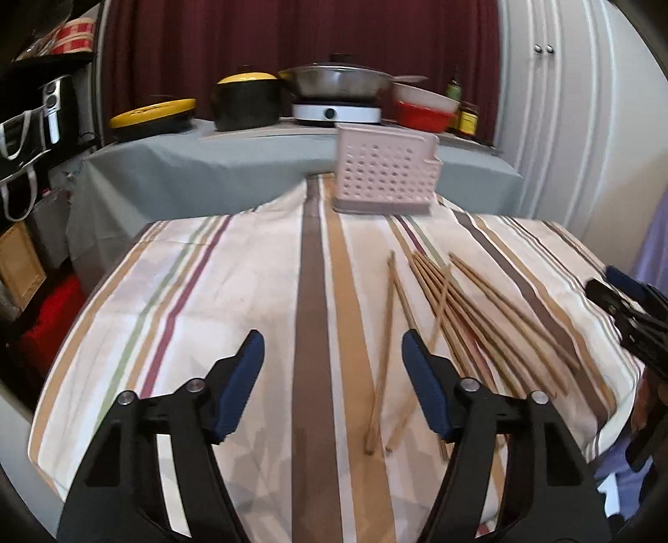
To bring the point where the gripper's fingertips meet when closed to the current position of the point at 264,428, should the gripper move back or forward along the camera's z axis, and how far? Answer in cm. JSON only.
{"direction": "forward", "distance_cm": 2.3}

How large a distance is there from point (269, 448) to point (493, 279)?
327 millimetres

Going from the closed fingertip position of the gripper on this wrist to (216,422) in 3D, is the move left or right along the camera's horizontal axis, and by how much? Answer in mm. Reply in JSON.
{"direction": "left", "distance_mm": 34}

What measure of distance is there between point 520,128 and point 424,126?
55.2cm

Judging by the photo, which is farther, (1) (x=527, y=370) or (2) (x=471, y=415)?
(1) (x=527, y=370)

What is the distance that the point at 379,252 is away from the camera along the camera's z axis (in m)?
0.341

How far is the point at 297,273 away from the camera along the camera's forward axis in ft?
0.978

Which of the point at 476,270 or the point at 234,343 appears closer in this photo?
the point at 234,343

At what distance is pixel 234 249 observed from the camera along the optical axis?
0.331 metres

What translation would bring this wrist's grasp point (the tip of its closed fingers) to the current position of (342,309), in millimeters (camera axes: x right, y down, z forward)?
(9, 4, 123)

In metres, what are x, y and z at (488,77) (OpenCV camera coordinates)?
(0.634, -0.785, 0.678)

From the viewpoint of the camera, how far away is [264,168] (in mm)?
538

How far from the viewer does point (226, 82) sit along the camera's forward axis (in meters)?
0.505

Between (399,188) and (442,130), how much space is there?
449mm

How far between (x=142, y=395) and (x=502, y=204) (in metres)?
0.890

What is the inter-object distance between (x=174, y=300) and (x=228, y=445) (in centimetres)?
17.4

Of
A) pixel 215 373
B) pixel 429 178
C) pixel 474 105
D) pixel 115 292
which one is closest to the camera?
pixel 215 373

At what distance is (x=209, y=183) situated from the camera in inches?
21.02

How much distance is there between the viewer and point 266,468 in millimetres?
129

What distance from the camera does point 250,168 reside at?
531 millimetres

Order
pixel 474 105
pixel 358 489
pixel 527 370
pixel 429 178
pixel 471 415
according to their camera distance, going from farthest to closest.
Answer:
pixel 474 105 → pixel 429 178 → pixel 527 370 → pixel 358 489 → pixel 471 415

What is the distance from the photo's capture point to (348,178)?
15.65 inches

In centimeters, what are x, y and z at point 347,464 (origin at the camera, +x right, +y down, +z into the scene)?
(0.9, 13.0, 13.6)

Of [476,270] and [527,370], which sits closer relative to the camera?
[527,370]

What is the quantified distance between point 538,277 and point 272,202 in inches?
21.57

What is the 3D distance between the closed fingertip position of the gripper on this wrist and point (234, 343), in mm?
124

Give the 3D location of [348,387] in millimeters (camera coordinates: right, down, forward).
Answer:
(12, 91, 185)
